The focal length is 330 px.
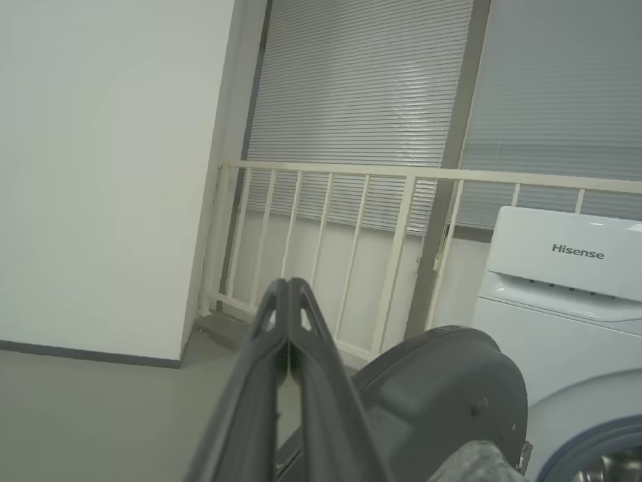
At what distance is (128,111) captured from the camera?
130.9 cm

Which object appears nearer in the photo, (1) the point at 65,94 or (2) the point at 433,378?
(2) the point at 433,378

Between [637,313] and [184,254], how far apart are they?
4.742ft

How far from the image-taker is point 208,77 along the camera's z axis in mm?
1410

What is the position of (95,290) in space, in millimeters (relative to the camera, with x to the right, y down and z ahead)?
(-988, 219, 1333)

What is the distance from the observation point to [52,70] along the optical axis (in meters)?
1.194

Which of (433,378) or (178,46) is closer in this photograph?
(433,378)

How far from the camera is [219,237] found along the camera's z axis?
1809 millimetres

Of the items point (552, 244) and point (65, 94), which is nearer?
point (552, 244)

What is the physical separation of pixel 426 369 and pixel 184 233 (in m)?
1.401

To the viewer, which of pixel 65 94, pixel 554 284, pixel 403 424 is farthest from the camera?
pixel 65 94

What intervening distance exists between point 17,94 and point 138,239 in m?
0.770

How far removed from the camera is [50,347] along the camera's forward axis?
1.276m

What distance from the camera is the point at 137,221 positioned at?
4.487 feet

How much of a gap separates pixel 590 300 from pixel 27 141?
1.785m

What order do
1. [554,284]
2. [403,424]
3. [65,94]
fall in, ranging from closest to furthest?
[403,424] → [554,284] → [65,94]

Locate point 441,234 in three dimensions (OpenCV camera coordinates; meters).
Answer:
(0.458, -0.024, 1.296)

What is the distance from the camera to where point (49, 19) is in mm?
1171

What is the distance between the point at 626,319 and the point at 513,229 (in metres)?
0.154

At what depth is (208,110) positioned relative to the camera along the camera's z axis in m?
1.422

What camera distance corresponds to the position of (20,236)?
3.993ft

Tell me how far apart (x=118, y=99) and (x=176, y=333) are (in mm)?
1075

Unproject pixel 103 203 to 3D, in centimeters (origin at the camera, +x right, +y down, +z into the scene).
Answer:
(-93.8, -16.0, 131.4)
